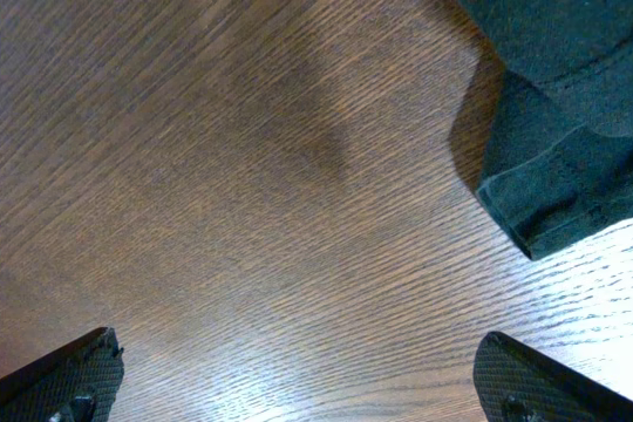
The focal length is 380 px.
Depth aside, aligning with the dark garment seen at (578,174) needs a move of 92 mm to the right and 30 mm up.
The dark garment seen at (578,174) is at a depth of 123 mm.
